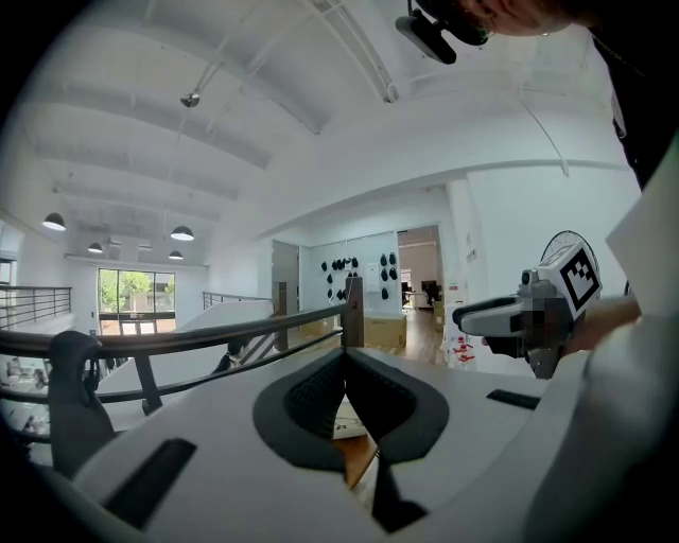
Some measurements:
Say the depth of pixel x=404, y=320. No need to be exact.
2.8 m

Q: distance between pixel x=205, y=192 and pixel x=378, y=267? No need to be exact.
4.4 m

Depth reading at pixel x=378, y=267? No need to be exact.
3.4 m

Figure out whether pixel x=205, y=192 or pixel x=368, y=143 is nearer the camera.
Pixel x=368, y=143

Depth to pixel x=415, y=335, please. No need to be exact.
3.2 m

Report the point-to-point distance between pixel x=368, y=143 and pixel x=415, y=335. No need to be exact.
3.6 m

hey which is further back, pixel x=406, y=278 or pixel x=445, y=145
Pixel x=406, y=278

